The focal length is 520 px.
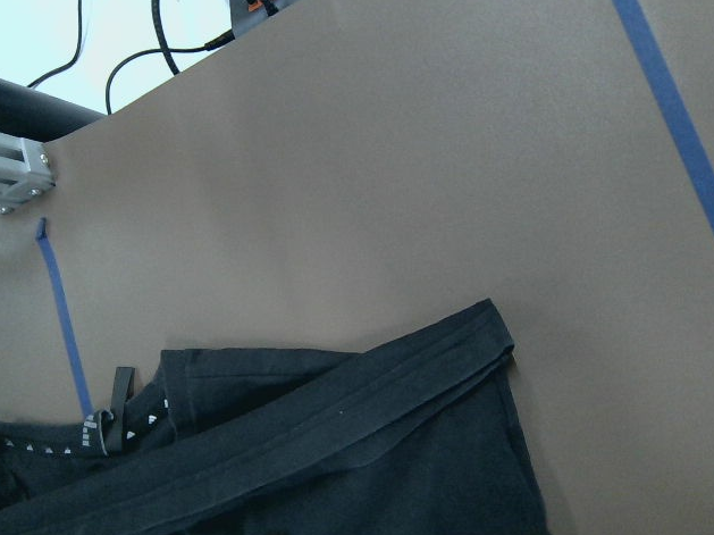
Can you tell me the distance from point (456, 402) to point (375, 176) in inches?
5.16

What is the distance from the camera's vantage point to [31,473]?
0.38 m

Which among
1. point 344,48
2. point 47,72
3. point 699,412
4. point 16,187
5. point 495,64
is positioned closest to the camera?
point 699,412

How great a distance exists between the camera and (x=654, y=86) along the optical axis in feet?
0.82

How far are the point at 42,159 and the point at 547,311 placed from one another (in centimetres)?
34.7

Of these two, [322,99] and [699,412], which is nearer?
[699,412]

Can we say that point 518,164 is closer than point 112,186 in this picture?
Yes

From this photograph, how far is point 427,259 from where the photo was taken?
285mm

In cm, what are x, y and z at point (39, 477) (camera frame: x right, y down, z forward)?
(-22.9, 15.2, 37.8)

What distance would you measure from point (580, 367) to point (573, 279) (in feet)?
0.14

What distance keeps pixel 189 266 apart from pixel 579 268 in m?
0.23

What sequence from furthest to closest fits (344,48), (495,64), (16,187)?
(16,187), (344,48), (495,64)

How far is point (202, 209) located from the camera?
337mm

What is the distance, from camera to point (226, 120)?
0.33 meters

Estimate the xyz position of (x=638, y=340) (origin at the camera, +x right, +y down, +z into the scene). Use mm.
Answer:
(133, 34, 248)

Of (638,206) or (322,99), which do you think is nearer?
(638,206)

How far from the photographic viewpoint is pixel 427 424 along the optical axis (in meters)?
0.28

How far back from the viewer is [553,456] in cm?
26.0

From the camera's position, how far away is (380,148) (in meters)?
0.30

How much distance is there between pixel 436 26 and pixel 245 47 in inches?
4.80

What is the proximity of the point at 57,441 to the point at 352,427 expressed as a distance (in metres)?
0.23

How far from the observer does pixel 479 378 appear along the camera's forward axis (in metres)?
0.27

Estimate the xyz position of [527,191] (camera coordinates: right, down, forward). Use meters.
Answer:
(0.087, -0.039, 0.268)
